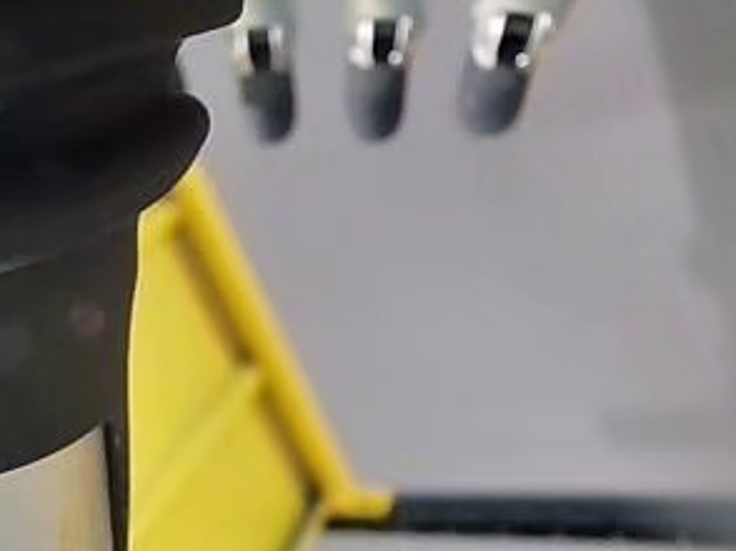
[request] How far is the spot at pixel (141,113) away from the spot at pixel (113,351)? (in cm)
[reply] 2.4 centimeters
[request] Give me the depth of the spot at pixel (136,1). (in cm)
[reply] 5.7 centimeters
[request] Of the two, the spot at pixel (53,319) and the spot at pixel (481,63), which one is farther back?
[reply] The spot at pixel (481,63)
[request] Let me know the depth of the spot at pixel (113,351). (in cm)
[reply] 7.4 centimeters
